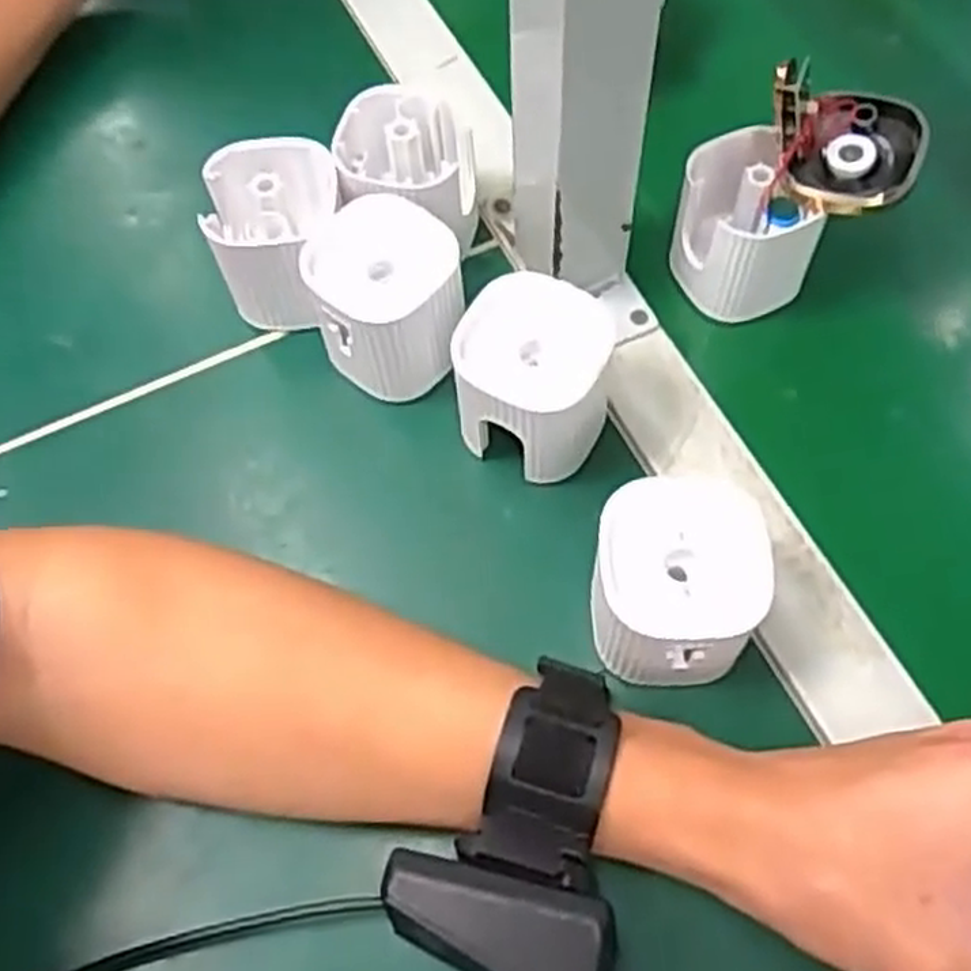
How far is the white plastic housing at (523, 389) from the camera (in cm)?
39.0
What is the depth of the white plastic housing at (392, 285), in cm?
40.8
